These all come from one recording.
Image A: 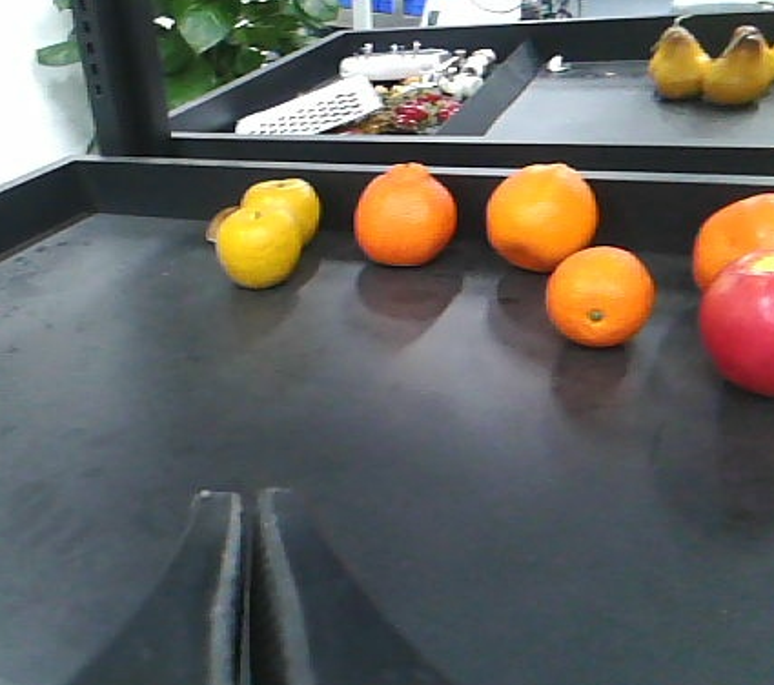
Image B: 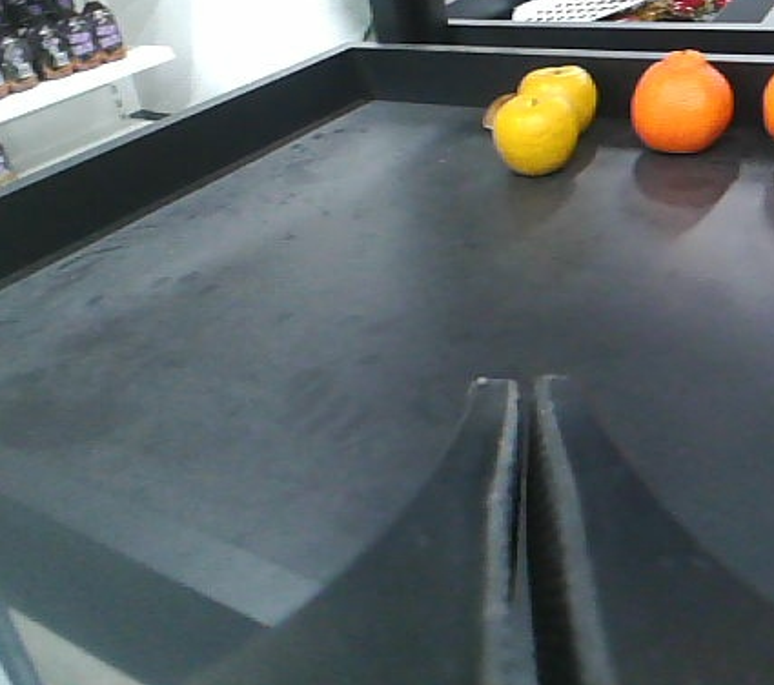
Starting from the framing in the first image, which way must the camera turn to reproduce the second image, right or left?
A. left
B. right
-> A
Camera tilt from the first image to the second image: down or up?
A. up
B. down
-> B
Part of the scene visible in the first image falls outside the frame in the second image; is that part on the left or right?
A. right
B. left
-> A
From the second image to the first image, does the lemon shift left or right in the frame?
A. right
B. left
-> B
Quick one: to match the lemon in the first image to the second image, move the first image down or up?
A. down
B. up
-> B
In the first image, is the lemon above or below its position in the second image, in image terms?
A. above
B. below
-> B
